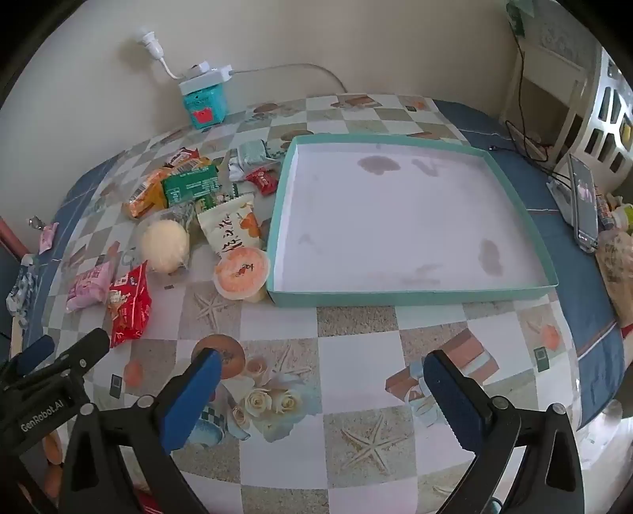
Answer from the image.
From the viewpoint of this photo, the spot at (448, 113) is 38.9 centimetres away.
From the lens, the spot at (258, 142) is about 29.9 centimetres away.
Relative to the spot at (256, 264), the spot at (211, 268) is further back by 4.8 centimetres.
From the camera's viewpoint, the closer of the spot at (131, 319) and the spot at (195, 384) is the spot at (195, 384).
The distance between the camera and the spot at (194, 433) comes out to 15.2 centimetres.
